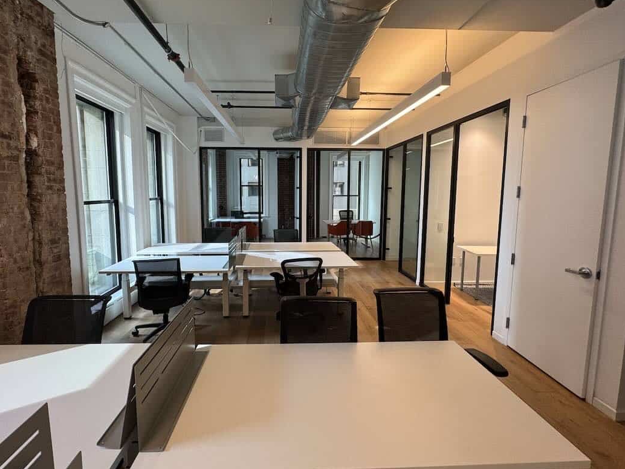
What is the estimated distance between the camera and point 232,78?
407 centimetres

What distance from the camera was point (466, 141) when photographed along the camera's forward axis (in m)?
4.85

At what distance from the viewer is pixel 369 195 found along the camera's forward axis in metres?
7.50

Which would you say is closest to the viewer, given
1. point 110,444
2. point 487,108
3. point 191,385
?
point 110,444

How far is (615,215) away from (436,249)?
2.82m

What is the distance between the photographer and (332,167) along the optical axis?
23.7 feet

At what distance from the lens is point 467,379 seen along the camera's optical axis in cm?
146

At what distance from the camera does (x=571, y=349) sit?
2.55m

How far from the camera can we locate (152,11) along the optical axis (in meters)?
2.16

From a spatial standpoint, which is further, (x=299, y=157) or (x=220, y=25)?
(x=299, y=157)

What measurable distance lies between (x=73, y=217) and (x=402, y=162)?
5.51 meters

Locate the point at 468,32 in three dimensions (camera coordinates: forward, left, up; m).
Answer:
(2.94, -1.55, 2.03)

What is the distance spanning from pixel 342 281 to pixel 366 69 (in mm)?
2858

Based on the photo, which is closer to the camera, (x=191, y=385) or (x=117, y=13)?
(x=191, y=385)

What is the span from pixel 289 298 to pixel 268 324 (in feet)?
6.62

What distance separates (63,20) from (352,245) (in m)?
6.69

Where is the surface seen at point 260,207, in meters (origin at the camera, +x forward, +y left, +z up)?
(6.94, 1.29, 0.67)

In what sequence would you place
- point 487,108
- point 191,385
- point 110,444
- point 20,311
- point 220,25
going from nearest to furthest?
point 110,444
point 191,385
point 20,311
point 220,25
point 487,108

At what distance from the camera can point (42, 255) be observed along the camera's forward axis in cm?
236

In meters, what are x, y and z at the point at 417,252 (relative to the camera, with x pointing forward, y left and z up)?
(5.35, -1.84, -0.31)

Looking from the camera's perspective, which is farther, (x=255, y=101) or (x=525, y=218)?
(x=255, y=101)

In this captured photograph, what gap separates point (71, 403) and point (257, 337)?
7.13 feet

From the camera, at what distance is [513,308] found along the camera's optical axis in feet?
10.4
